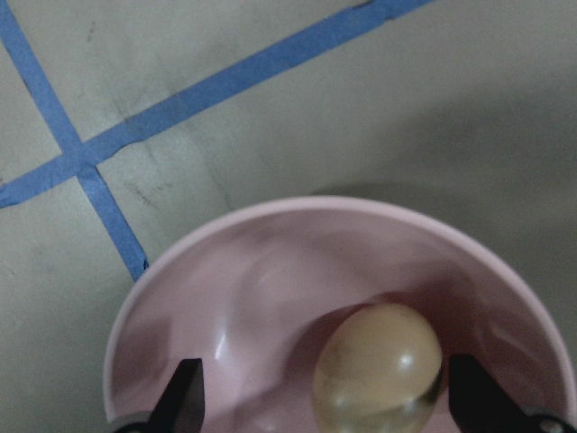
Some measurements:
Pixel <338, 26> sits 14.8 cm from the camera.
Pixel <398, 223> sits 14.6 cm from the camera.
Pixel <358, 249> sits 15.3 cm from the camera.
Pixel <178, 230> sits 17.4 cm from the camera.
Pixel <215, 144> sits 16.4 cm from the camera.
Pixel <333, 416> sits 14.4 cm from the camera.
